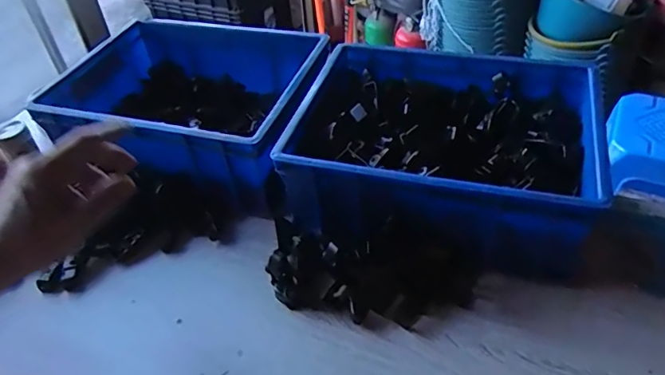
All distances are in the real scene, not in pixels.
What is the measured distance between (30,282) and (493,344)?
1.690ft

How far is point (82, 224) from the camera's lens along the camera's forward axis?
0.414 meters

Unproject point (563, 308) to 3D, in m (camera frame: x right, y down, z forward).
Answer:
(0.242, 0.126, 0.539)

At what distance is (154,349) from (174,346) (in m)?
0.020

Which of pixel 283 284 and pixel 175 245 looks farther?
pixel 175 245

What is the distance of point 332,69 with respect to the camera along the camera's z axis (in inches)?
27.19

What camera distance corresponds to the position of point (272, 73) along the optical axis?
0.837 m

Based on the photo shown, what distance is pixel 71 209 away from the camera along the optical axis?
0.409 metres

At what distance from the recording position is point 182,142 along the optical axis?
0.597m

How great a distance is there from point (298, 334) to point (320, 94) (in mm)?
299

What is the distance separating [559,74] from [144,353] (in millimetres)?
596

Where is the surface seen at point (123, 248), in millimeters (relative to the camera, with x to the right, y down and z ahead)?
(-252, 73, 619)

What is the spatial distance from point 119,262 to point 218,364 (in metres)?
0.194

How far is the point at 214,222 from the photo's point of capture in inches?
25.14

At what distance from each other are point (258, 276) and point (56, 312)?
22.9 centimetres

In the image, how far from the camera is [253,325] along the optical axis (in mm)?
551

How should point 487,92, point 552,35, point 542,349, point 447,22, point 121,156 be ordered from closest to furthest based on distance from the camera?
1. point 121,156
2. point 542,349
3. point 487,92
4. point 552,35
5. point 447,22

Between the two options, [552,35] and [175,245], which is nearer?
[175,245]

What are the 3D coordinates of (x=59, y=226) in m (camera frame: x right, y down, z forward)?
(-0.210, 0.030, 0.397)

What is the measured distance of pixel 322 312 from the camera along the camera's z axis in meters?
0.558

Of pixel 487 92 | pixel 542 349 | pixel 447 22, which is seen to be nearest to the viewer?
pixel 542 349

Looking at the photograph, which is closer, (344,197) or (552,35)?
(344,197)

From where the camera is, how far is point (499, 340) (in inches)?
20.55
